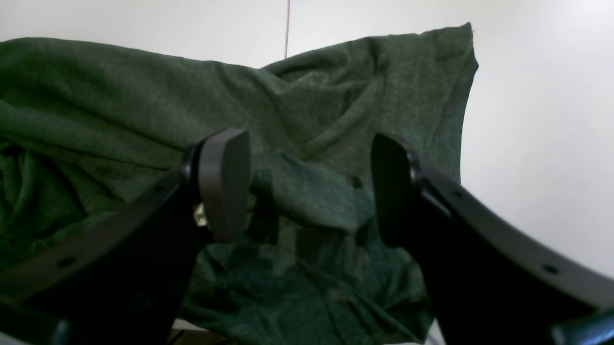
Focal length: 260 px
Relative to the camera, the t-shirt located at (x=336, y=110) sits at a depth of 7.8 inches.
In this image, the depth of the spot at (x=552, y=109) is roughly 7.7 inches.
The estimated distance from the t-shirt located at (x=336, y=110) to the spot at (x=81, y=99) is 7.3 inches.
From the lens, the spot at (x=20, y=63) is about 7.2 inches away.
